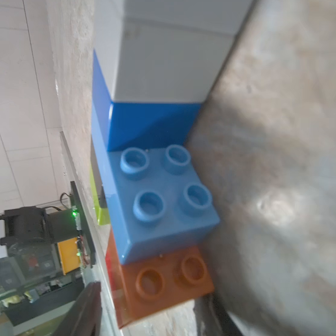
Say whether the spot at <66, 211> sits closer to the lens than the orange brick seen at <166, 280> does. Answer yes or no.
no
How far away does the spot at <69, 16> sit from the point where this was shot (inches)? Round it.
9 in
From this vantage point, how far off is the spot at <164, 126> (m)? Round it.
0.08 m
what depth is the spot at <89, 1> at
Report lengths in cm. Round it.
16 cm
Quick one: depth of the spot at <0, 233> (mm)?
363 mm
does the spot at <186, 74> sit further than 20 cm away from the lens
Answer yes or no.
no
